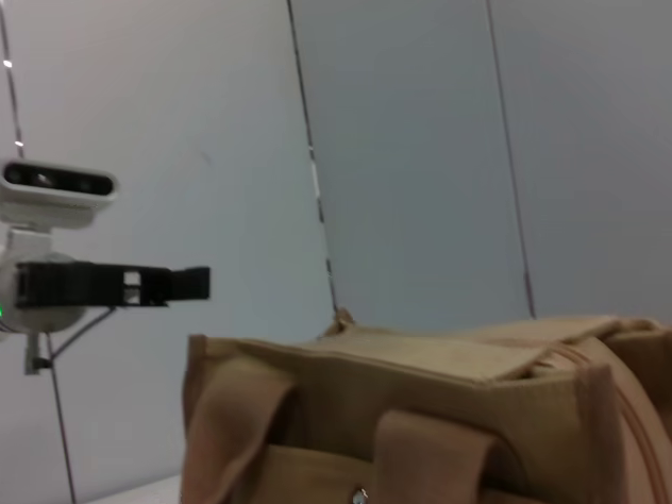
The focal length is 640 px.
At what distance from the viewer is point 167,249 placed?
0.889m

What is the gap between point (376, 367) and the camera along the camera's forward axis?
28.1cm

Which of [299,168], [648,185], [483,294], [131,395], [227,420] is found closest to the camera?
[227,420]

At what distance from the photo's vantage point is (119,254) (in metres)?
0.855

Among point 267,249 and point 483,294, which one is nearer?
point 483,294

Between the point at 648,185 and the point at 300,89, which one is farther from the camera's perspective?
the point at 300,89

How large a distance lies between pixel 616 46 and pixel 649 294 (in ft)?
0.670

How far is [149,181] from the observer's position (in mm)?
878

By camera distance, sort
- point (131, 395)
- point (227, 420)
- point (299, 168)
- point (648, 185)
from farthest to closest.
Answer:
point (299, 168) → point (131, 395) → point (648, 185) → point (227, 420)

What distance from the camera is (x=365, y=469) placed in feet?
0.942

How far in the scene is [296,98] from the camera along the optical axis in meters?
1.000

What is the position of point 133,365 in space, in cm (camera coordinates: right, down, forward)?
(-26.9, 15.0, 86.3)

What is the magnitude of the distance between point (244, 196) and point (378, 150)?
0.225 meters

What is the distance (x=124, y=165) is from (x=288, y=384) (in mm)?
624

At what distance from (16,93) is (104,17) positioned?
154 mm

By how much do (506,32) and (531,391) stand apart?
1.592 ft

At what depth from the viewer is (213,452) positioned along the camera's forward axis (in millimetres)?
327

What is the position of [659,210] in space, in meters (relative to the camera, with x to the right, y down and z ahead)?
(0.255, -0.033, 0.510)

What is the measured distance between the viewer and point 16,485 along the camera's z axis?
0.785 metres

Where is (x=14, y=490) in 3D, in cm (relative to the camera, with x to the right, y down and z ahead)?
(-38.6, 28.7, 78.3)

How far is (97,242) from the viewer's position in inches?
33.11

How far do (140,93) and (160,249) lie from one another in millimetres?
212

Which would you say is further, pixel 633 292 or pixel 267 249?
pixel 267 249
